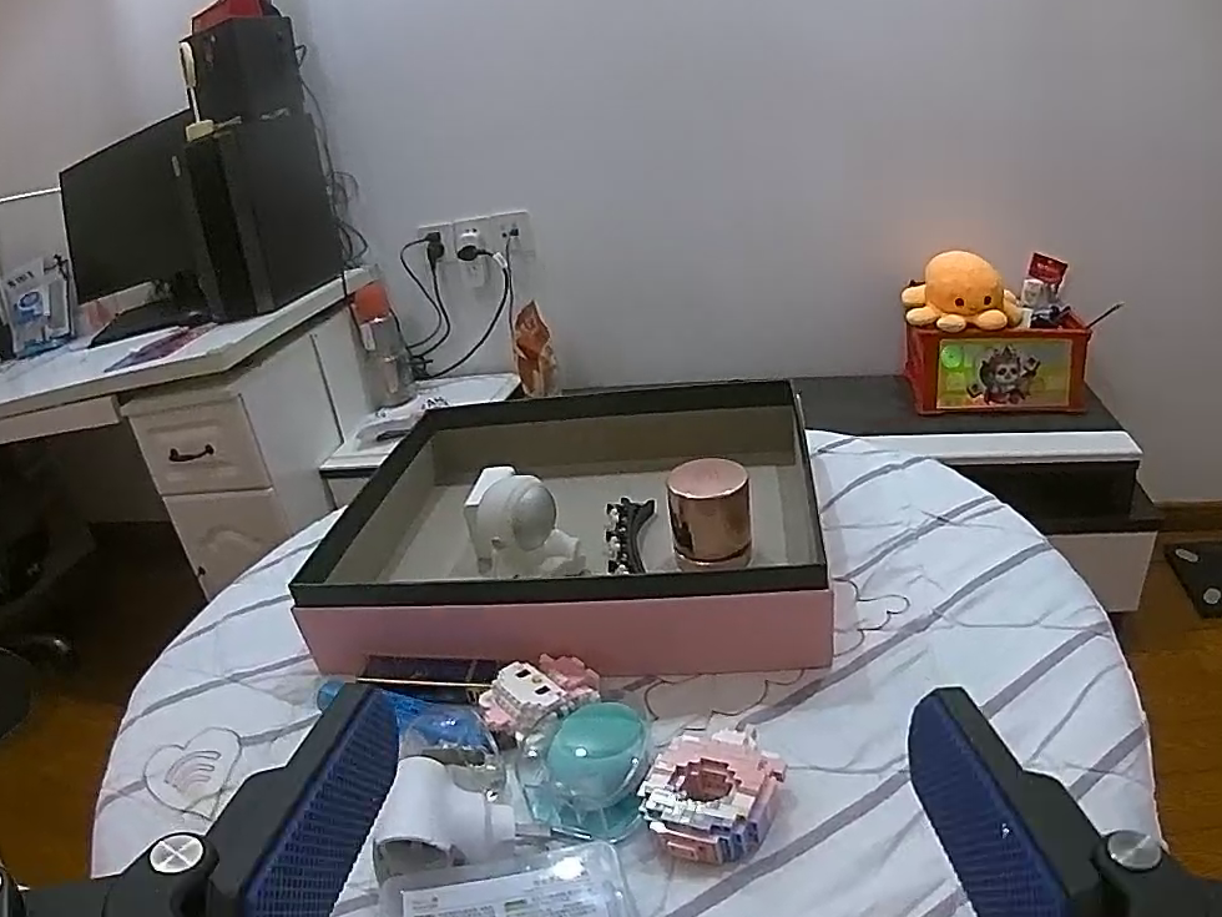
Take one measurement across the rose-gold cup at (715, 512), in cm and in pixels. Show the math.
Real size ≈ 4.4 cm
Endpoints: (669, 515), (750, 511)
Size in the image = √((750 − 669)² + (515 − 511)²) = 81 px
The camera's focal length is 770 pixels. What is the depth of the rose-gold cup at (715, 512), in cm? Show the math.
Distance from the camera = focal length × real size ÷ size in the image = 770 × 4.4 ÷ 81 = 41.8 cm
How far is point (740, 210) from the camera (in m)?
1.403
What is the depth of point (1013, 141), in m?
1.239
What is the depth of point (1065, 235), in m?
1.303
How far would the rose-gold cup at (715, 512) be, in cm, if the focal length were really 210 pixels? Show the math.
Distance from the camera = focal length × real size ÷ size in the image = 210 × 4.4 ÷ 81 = 11.4 cm
